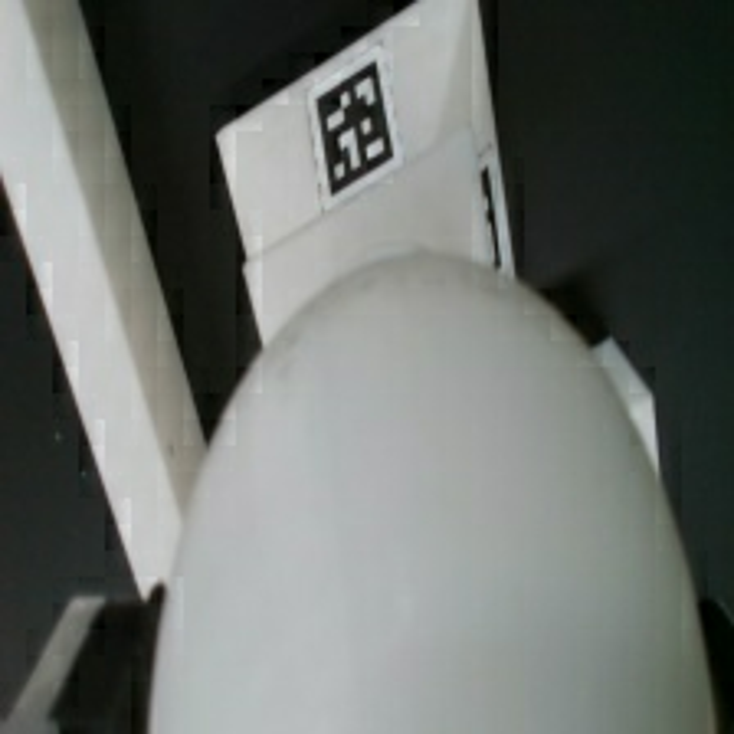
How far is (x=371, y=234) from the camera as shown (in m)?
0.117

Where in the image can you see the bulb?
(411, 493)

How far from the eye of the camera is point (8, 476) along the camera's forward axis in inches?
7.73

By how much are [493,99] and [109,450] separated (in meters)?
0.139

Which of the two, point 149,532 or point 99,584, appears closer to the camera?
point 149,532

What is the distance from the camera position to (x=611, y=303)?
18.8 cm

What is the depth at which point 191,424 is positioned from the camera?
0.186 m

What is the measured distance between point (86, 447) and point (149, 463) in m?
0.048

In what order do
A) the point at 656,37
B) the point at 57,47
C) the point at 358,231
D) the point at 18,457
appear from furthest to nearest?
the point at 18,457
the point at 656,37
the point at 57,47
the point at 358,231

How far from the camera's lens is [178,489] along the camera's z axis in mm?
169

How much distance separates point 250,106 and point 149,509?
3.18 inches

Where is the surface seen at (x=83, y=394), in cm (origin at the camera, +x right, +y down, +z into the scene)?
(-8.8, 0.6, 15.9)

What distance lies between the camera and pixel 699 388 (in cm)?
19.6

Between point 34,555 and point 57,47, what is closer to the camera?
point 57,47

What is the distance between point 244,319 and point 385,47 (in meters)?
0.074

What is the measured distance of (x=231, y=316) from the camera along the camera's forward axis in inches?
7.33

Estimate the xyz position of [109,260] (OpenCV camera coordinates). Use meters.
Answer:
(-0.079, -0.017, 0.156)

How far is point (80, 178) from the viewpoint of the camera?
0.149 metres
